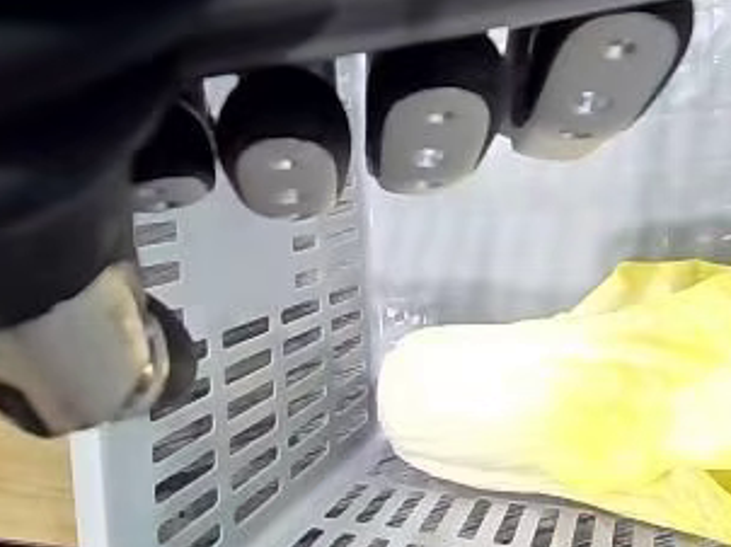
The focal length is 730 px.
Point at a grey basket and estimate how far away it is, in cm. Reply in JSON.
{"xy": [233, 359], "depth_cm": 29.3}
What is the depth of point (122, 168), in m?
0.071
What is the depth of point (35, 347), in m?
0.083
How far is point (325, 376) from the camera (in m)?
0.348
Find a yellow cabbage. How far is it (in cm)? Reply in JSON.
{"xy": [637, 390], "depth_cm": 29.4}
